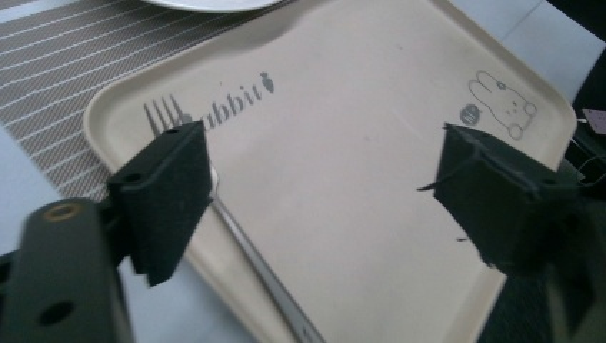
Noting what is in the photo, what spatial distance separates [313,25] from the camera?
11.26 inches

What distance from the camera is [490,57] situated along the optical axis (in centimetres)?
34.4

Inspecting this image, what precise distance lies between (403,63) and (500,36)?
0.572 feet

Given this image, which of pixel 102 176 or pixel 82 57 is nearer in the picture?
pixel 102 176

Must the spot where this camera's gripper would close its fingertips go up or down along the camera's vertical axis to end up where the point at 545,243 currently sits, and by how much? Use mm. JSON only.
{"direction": "down", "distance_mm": 21}

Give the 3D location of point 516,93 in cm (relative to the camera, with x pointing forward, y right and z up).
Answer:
(32.8, 22.8, 8.3)

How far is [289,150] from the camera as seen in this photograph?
0.726ft

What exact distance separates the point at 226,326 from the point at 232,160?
0.099m

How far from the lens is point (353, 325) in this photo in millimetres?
181

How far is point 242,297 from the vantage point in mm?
170

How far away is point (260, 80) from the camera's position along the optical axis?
0.241 metres

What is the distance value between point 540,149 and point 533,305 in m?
0.155

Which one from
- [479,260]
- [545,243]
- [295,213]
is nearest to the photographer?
[545,243]

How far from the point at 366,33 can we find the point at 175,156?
27.2 centimetres

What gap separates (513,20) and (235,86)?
39.2 centimetres

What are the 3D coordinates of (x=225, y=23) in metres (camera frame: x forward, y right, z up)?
(0.259, -0.066, 0.125)

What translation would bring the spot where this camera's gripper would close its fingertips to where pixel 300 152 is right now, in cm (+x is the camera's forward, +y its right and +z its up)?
(11.5, -0.6, 0.9)

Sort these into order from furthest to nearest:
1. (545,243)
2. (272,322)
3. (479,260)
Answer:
(479,260) > (272,322) > (545,243)

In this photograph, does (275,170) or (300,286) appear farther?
(275,170)

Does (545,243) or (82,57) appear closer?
(545,243)

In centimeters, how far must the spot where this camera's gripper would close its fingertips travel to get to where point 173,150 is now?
4.6

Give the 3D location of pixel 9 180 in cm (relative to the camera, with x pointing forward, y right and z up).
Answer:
(16.7, -16.0, -0.5)

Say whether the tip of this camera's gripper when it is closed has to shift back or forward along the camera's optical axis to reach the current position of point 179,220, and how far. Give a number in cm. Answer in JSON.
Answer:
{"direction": "back", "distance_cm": 2.2}

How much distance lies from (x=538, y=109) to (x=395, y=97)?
17.6 cm

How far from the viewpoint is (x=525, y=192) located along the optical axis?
70 millimetres

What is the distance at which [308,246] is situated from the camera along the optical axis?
19.4 centimetres

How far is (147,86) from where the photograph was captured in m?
0.211
